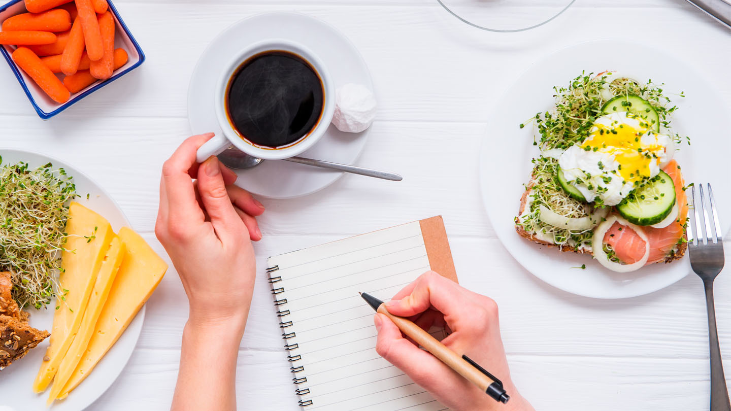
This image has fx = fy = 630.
The estimate for the length of the slice of dark bread at (574,249) is 0.130 m.
The breadth of the white saucer is about 0.143 m.
The open-faced sandwich is roughly 0.116 m across.
The range from the camera to the slice of dark bread at (574,249) is 0.489 m.
The maximum extent of the yellow cheese slice at (76,283) is roughly 0.142 m.
The estimated width of the spiral notebook is 0.144 m.
